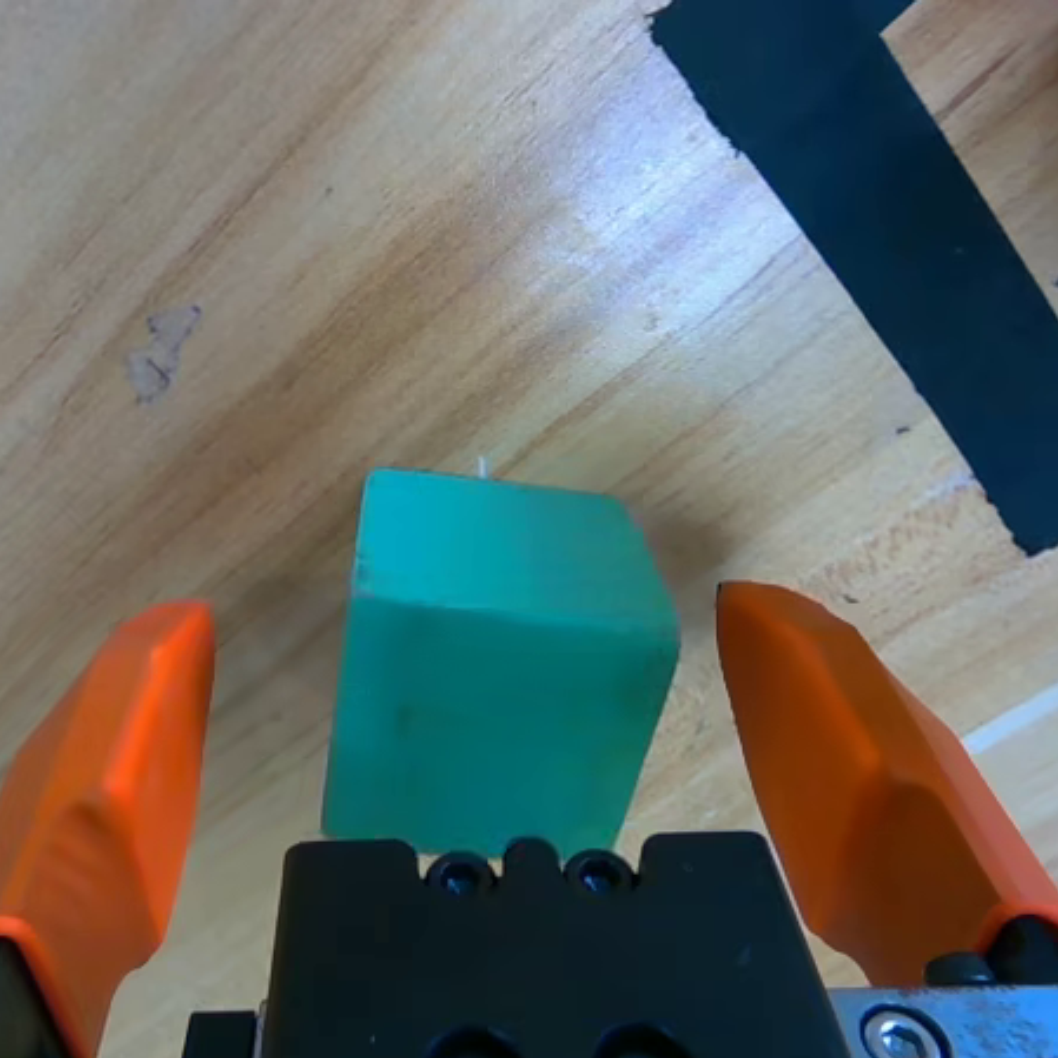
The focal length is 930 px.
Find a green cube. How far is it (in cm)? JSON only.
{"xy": [514, 625], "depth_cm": 11.0}
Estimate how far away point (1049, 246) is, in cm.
12.6
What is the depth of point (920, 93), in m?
0.117
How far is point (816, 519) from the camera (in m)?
0.147
